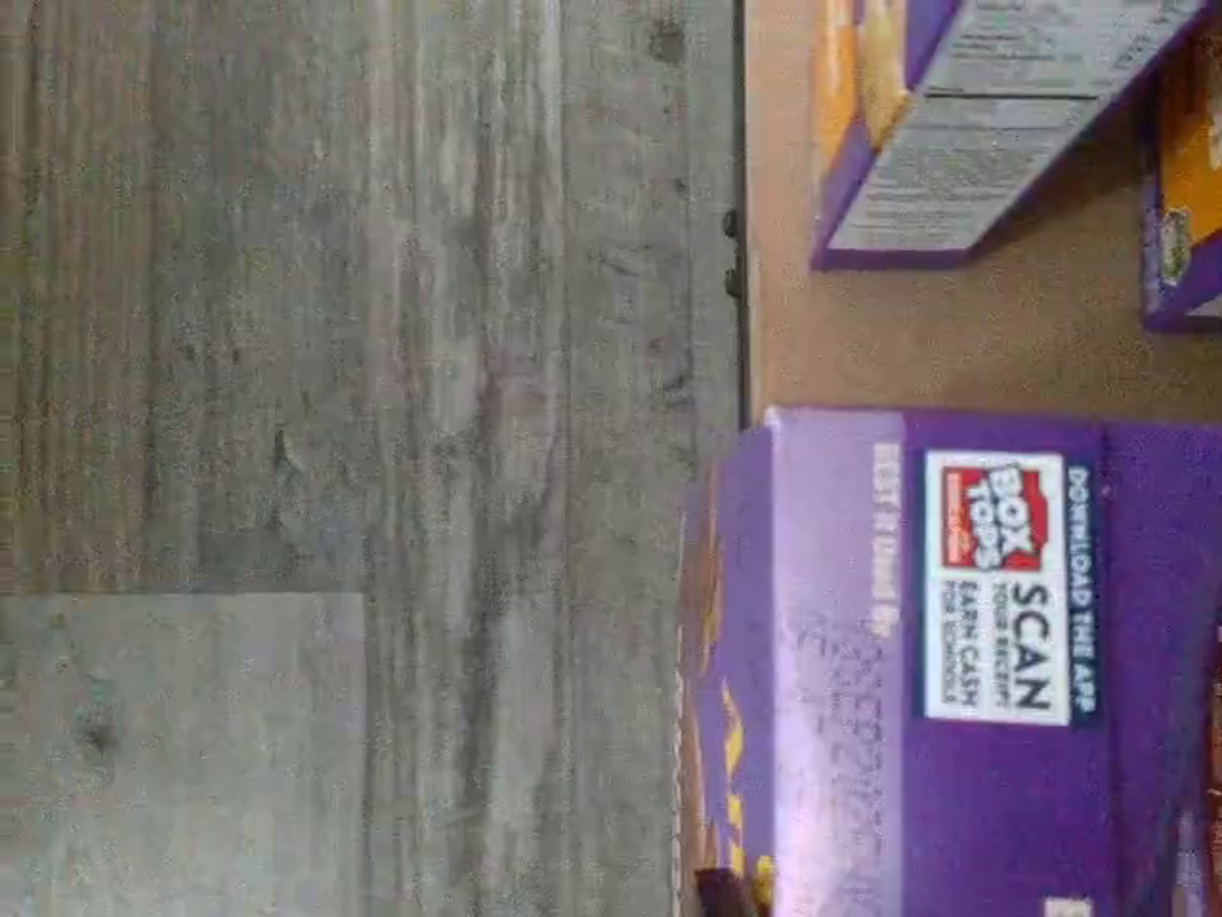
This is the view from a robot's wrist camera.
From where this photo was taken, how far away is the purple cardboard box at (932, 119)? roughly 10 inches
